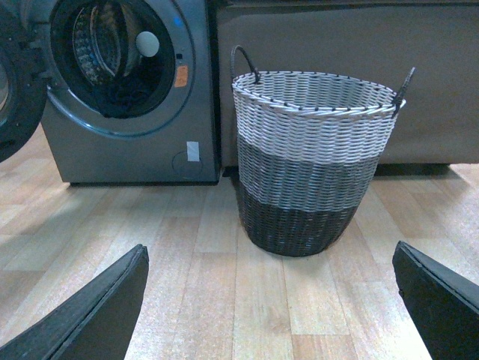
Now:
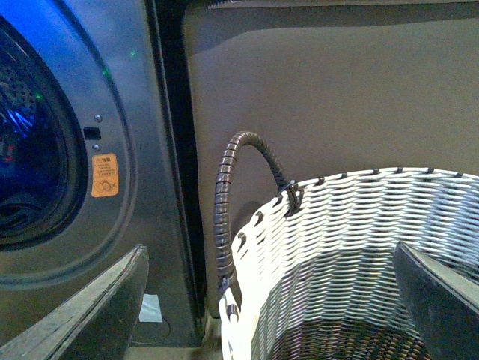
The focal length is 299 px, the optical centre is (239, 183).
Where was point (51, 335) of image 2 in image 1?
on the gripper
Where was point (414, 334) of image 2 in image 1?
on the gripper
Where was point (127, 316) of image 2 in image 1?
on the gripper
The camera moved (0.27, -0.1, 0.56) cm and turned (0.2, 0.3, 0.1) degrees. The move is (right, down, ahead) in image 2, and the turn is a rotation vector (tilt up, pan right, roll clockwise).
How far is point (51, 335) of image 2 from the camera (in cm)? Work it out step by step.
In image 1: it moves with the camera, so can't triangulate
Estimated depth ≈ 6.0 cm
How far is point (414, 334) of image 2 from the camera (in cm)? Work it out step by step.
In image 1: it moves with the camera, so can't triangulate
Estimated depth ≈ 8.5 cm
